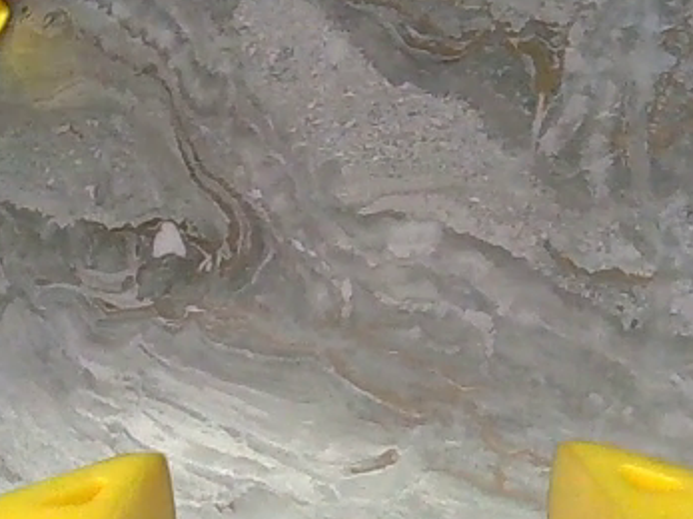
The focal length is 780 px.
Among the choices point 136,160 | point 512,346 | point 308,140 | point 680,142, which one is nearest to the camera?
point 680,142

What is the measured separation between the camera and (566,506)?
0.300 ft

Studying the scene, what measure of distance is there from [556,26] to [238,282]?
0.588ft

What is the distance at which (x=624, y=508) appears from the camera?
0.247 feet

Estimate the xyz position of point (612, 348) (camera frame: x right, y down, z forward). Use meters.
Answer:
(0.094, 0.031, 0.278)

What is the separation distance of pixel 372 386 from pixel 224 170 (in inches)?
4.92

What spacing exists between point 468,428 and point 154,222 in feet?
0.614

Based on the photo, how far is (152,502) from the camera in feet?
0.293

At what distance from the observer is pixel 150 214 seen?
0.394m

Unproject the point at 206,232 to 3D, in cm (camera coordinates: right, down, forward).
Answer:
(-6.7, -1.3, 37.4)

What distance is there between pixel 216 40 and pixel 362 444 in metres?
0.202

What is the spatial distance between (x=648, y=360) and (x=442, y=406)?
8.0 centimetres

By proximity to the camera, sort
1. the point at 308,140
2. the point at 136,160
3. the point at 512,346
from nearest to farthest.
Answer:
the point at 512,346
the point at 308,140
the point at 136,160

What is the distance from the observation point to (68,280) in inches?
16.61

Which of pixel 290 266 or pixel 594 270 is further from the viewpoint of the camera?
pixel 290 266

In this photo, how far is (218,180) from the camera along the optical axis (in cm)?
37.2

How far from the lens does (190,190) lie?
381mm

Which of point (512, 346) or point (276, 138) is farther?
point (276, 138)

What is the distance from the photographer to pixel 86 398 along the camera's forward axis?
41.1 centimetres

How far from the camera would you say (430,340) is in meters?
0.314

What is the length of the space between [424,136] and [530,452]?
12.9 centimetres

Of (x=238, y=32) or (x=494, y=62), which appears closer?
(x=494, y=62)

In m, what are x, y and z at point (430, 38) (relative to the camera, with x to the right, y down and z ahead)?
(0.035, -0.092, 0.318)
